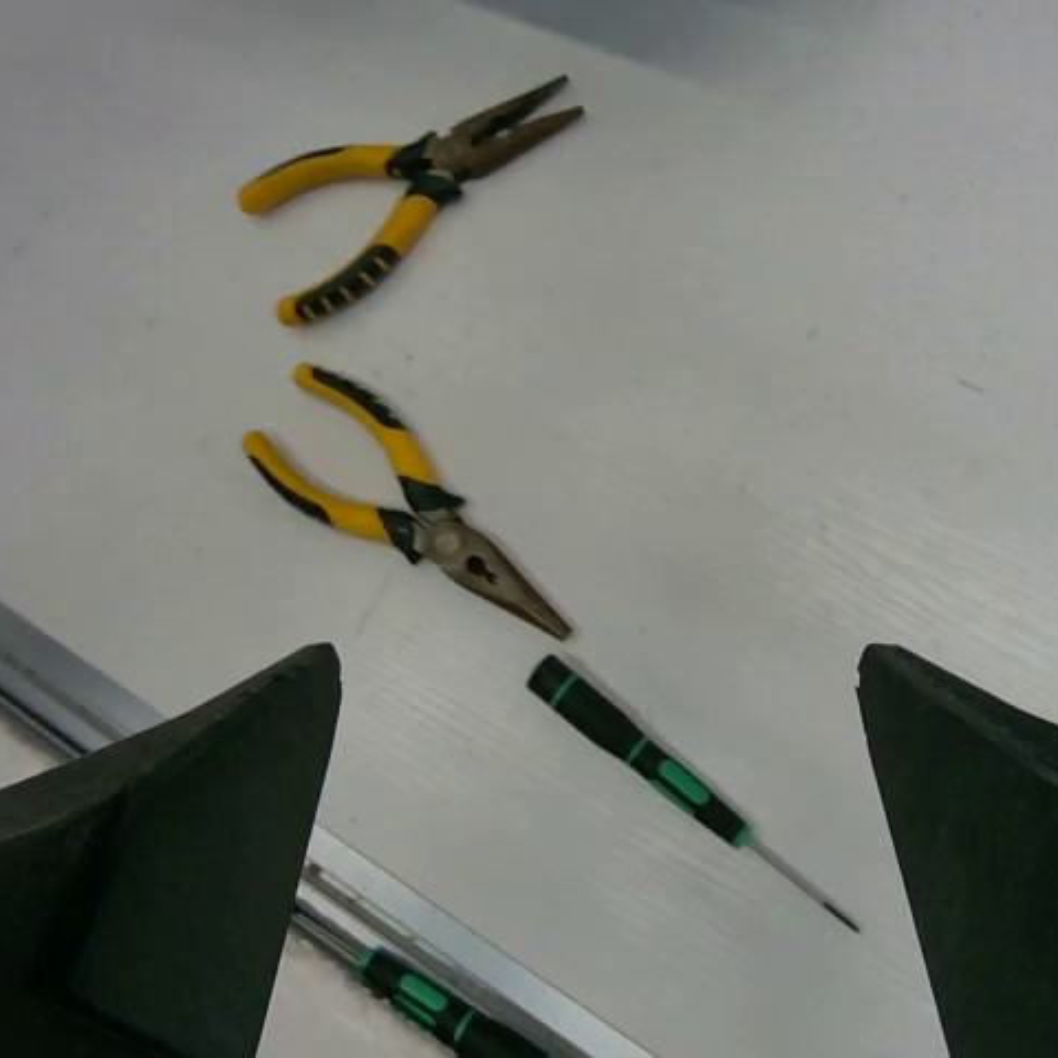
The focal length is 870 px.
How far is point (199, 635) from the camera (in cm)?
37.1
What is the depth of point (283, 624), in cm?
36.3
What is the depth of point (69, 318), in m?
0.41
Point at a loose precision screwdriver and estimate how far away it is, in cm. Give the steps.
Position in the image: (651, 768)
Edges: (537, 669), (859, 927)
Span in pixels = √((859 − 537)² + (927 − 669)²) = 413 px
Actual span ≈ 14.5 cm
Distance = focal length × actual span ÷ span in pixels = 870 × 14.5 ÷ 413 = 30.5 cm
